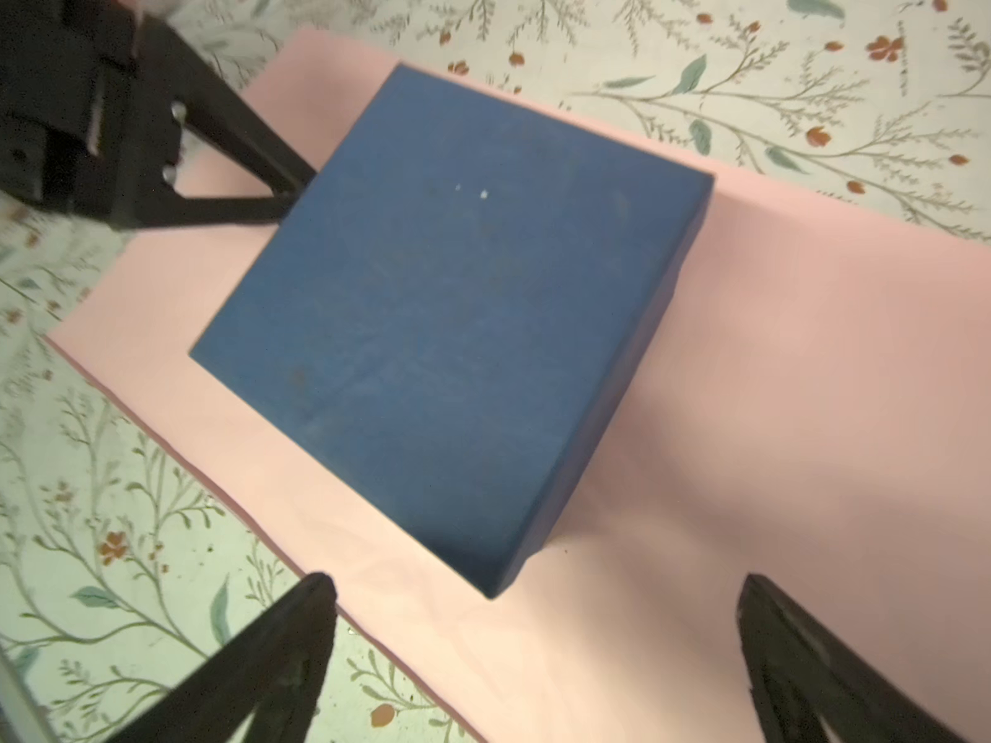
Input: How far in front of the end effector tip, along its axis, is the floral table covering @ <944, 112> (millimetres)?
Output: about 166mm
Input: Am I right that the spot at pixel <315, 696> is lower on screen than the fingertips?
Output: yes
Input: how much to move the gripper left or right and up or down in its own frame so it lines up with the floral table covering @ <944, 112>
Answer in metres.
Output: 0.193m to the right and 0.100m up
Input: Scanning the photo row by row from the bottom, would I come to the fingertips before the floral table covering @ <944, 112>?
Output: yes
